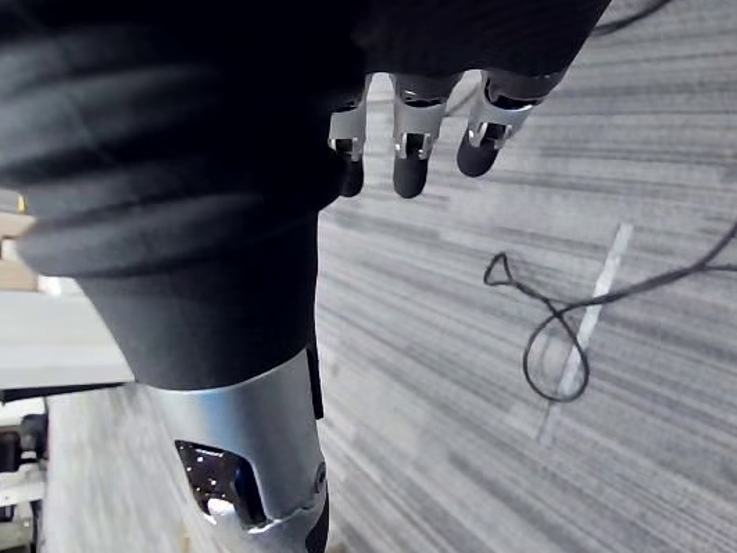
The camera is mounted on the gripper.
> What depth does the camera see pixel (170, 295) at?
5.4 centimetres
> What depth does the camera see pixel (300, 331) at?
6.9 centimetres
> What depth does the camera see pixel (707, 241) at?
51.2 centimetres
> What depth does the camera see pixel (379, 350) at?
88.5 centimetres
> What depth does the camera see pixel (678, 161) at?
54.0 centimetres
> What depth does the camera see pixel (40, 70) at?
4.2 centimetres
